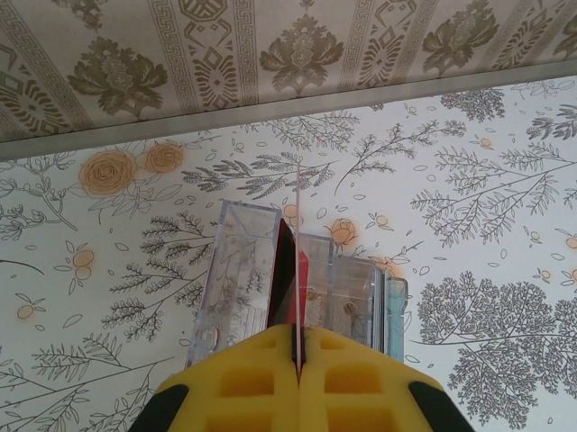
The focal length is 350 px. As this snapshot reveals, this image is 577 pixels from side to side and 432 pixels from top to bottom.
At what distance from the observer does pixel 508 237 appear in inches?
9.74

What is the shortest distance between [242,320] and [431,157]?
188 mm

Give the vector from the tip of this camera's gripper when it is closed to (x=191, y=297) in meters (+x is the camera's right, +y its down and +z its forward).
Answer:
(-0.064, 0.016, 0.124)

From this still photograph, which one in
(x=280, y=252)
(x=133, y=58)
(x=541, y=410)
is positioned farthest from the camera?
(x=133, y=58)

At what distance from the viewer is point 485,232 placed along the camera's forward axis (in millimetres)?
248

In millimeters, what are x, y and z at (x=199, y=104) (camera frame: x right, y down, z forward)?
(-79, -96, 300)

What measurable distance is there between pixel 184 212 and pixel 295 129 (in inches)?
4.27

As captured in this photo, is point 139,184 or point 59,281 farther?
point 139,184

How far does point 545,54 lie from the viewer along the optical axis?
13.41 inches

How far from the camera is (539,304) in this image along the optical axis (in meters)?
0.227

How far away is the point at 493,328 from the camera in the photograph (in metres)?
0.219

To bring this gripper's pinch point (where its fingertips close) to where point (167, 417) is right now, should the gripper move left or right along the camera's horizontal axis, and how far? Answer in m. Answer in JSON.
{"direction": "left", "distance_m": 0.021}

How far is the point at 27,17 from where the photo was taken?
20.7 cm

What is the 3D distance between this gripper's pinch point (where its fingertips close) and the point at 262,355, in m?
0.022

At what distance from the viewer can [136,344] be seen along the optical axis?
0.672 feet

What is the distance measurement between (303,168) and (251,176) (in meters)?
0.039

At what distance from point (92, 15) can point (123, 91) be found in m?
0.061

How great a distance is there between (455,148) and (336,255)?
0.448 feet

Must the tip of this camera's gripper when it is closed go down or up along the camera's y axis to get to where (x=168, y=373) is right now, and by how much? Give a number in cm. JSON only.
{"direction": "down", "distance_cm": 5.6}

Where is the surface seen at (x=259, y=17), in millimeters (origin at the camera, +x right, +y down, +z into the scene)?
(-22, -138, 241)

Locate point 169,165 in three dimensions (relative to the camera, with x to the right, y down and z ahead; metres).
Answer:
(-0.091, -0.038, 0.259)

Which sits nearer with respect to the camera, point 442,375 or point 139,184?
point 442,375

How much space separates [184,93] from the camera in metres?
0.285

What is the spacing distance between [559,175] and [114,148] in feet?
1.129

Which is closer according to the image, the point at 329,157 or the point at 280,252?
the point at 280,252

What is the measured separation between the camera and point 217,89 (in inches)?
11.39

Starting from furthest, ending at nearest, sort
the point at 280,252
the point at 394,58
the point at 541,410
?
the point at 394,58 → the point at 541,410 → the point at 280,252
